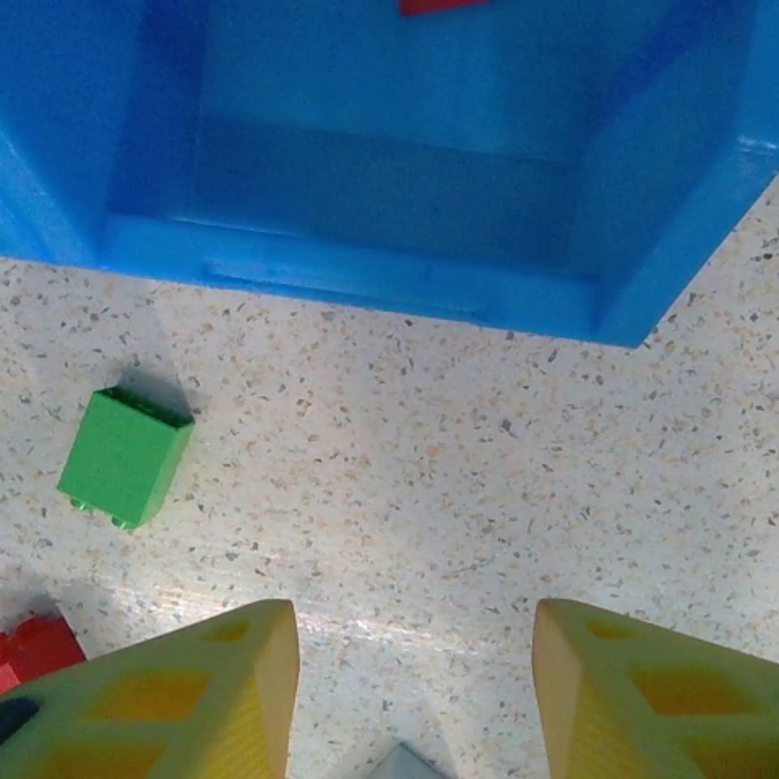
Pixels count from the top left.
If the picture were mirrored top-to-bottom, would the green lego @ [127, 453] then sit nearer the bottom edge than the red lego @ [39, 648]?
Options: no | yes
yes
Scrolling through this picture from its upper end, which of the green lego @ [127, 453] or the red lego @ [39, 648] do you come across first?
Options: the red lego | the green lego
the green lego
